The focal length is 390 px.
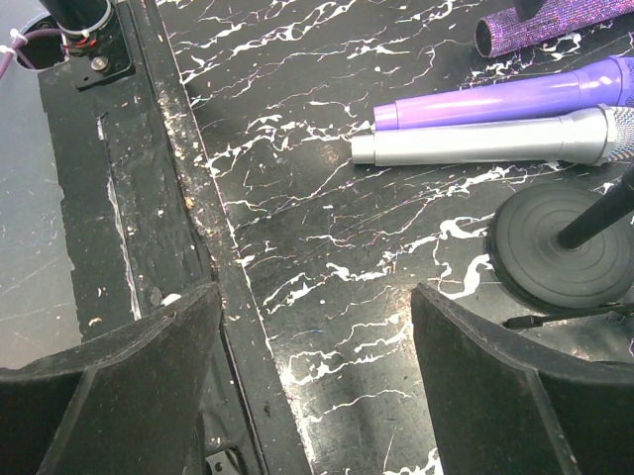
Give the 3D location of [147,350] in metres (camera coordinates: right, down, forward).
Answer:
(-0.038, 0.025, 0.087)

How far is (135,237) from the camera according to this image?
0.368m

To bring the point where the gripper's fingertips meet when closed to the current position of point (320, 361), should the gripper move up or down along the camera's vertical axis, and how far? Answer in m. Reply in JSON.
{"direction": "down", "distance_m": 0.076}

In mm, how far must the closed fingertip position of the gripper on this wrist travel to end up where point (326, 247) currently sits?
191

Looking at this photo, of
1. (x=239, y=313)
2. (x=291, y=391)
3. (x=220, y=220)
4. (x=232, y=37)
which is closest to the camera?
(x=291, y=391)

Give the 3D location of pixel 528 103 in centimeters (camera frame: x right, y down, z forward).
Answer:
(18.1, -11.9, 33.1)

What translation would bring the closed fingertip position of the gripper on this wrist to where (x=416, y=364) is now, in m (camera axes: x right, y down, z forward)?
(0.078, 0.075, 0.149)

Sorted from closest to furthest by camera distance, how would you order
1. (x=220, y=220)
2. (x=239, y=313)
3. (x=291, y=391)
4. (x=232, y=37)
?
(x=291, y=391) < (x=239, y=313) < (x=220, y=220) < (x=232, y=37)

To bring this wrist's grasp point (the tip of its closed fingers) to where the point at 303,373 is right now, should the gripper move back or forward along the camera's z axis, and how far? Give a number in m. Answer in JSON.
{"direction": "forward", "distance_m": 0.157}

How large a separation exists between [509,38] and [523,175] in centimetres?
13.6

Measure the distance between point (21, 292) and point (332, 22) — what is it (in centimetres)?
42.2

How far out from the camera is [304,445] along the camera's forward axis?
289mm

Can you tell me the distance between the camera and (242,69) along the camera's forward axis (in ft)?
1.388

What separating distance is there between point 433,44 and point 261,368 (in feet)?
1.194

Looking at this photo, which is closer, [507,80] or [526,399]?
[526,399]

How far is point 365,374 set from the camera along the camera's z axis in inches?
11.81

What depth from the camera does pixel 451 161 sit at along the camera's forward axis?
0.339 m

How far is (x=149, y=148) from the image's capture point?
0.405 meters

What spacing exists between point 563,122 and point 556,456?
0.328m

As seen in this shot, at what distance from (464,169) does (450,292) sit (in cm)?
11.5

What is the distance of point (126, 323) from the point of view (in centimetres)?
33.7

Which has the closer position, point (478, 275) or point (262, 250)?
point (478, 275)

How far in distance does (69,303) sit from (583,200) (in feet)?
1.482

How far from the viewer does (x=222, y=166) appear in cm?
38.3

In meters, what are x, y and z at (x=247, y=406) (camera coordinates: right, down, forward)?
(-0.056, 0.131, 0.308)

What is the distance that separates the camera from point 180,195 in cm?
38.3

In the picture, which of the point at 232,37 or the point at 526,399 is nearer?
the point at 526,399
